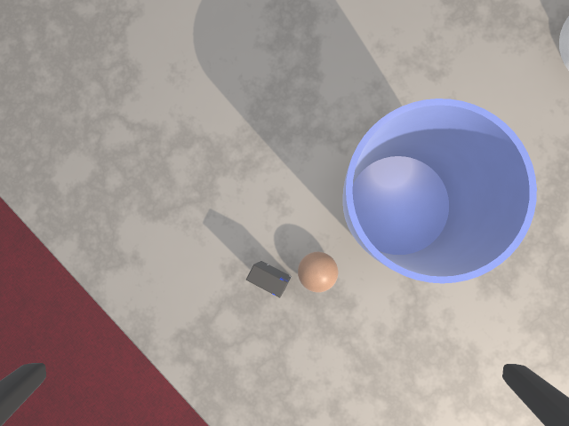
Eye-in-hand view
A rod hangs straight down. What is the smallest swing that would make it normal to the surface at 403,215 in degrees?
0 deg
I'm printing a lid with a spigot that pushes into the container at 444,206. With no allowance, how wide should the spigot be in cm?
10.8 centimetres
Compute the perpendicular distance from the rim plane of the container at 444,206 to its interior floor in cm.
13.2 centimetres
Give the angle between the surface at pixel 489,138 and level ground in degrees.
89 deg
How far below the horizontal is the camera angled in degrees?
84 deg
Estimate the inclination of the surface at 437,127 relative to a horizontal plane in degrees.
88 deg
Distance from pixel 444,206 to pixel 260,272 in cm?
18.4 centimetres
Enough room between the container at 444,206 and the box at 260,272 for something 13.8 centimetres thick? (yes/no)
No
